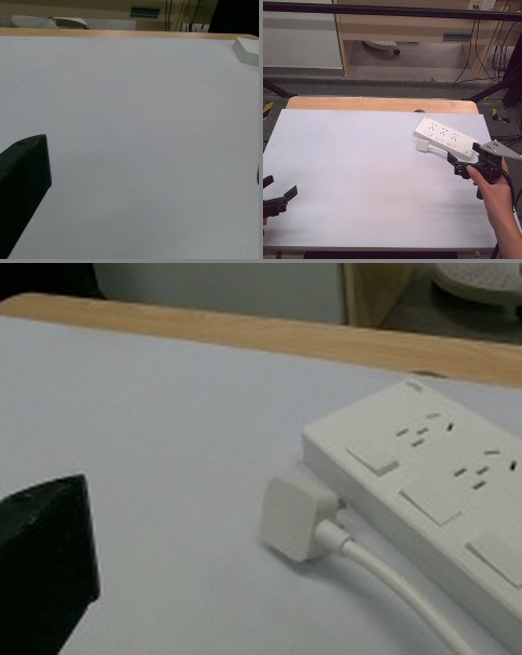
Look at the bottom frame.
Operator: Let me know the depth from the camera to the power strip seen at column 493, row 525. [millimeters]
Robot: 237 millimeters
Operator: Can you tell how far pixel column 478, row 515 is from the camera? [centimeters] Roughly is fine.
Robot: 24 centimeters
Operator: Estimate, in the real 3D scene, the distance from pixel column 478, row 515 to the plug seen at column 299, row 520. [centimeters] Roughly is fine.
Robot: 8 centimeters
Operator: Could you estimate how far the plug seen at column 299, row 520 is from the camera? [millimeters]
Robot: 257 millimeters
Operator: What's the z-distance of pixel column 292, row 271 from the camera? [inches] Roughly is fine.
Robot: 61 inches
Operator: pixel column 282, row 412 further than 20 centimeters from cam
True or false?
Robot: true
